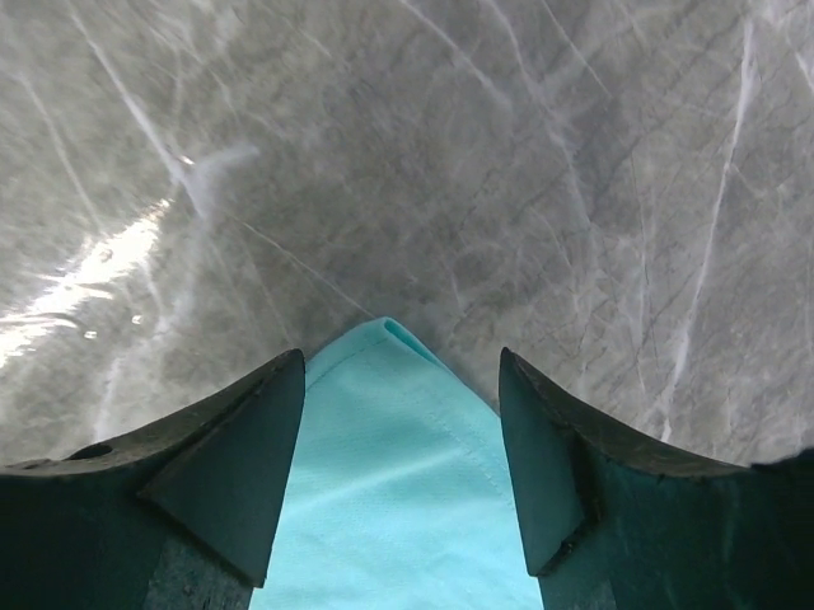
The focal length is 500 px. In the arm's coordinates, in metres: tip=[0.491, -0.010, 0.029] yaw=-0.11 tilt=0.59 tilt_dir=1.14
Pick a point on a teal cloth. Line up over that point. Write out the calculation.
Teal cloth: at (397, 520)
Going straight down, the gripper lands at: (392, 347)
Gap right in the picture ≈ 0.001 m
Gap up in the picture ≈ -0.071 m
Picture right, in the arm's axes = (cos(yaw), sin(yaw)) = (cos(-0.11), sin(-0.11)) = (0.994, -0.110)
Picture up, in the arm's axes = (-sin(yaw), cos(yaw)) = (0.110, 0.994)
Move = gap right × picture right + gap up × picture up = 0.001 × (0.994, -0.110) + (-0.071) × (0.110, 0.994) = (-0.007, -0.071) m
Target = tip + move = (0.491, -0.010) + (-0.007, -0.071) = (0.484, -0.081) m
Length of the move = √((-0.007)² + (-0.071)²) = 0.071 m
Lined up before moving (within 0.02 m)? 0.071 ≥ 0.02, so no
